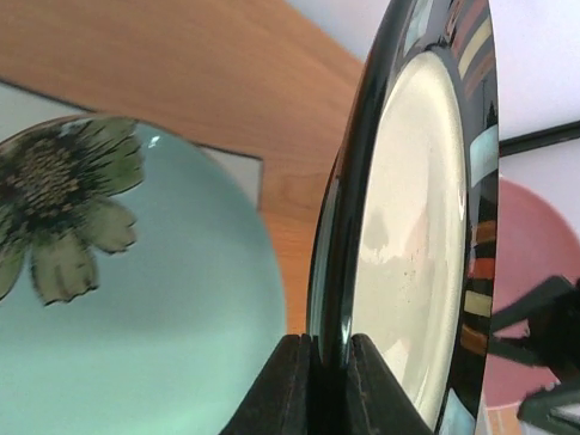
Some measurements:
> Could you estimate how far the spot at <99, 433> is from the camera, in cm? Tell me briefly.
The range from the camera to the spot at <99, 433> is 19.6 cm.
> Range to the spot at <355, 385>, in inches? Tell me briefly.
From where the picture was taken, the spot at <355, 385> is about 2.8 in away.
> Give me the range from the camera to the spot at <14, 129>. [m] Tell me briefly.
In camera coordinates, the spot at <14, 129> has a depth of 0.202 m.
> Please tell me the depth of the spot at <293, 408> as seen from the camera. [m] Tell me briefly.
The spot at <293, 408> has a depth from the camera of 0.066 m.
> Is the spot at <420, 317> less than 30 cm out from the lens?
yes
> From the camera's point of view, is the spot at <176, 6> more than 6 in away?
yes
